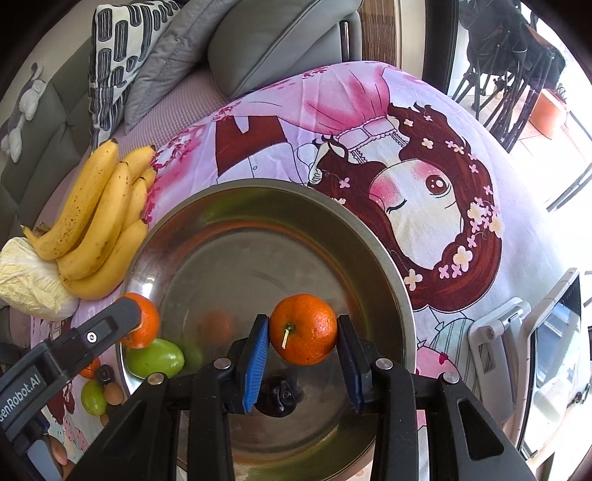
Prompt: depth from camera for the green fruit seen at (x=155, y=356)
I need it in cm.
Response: The distance between the lens and the green fruit seen at (x=155, y=356) is 13.5 centimetres.

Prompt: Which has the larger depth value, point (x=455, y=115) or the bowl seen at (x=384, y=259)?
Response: Between the bowl seen at (x=384, y=259) and point (x=455, y=115), the one that lies farther from the camera is point (x=455, y=115).

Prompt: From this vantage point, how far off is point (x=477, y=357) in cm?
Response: In camera coordinates, point (x=477, y=357) has a depth of 11.0 centimetres.

